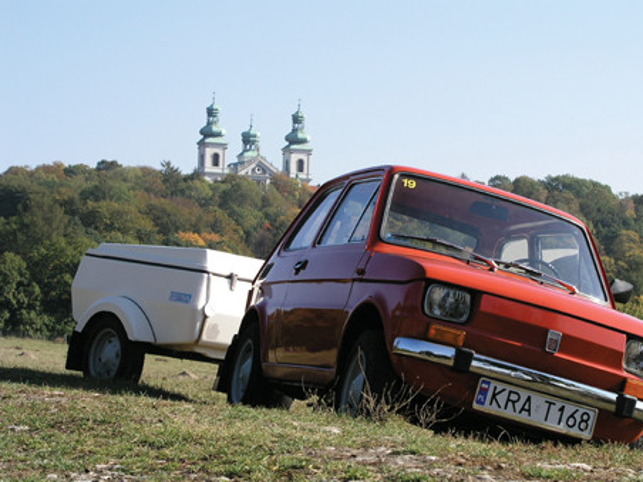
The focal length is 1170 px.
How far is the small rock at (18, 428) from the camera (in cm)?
711.3
